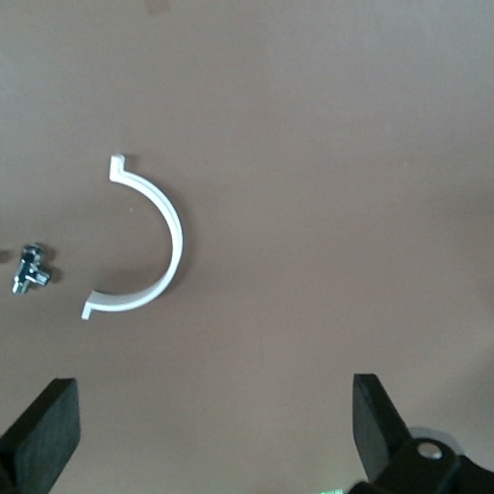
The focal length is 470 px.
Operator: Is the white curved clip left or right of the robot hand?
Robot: left
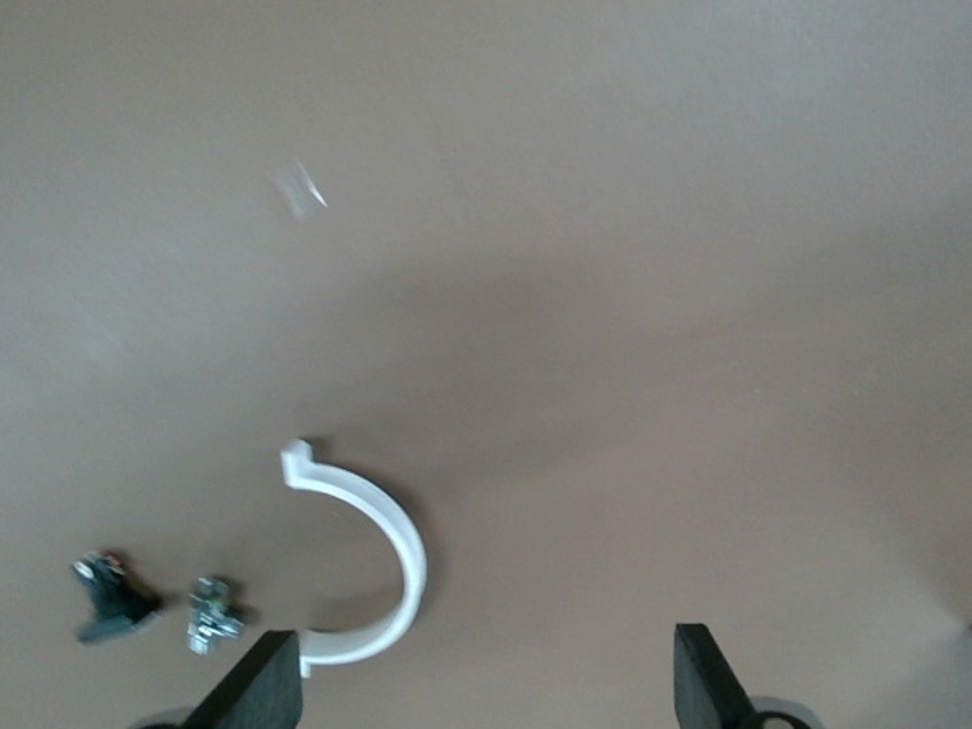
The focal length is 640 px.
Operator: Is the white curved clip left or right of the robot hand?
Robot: left
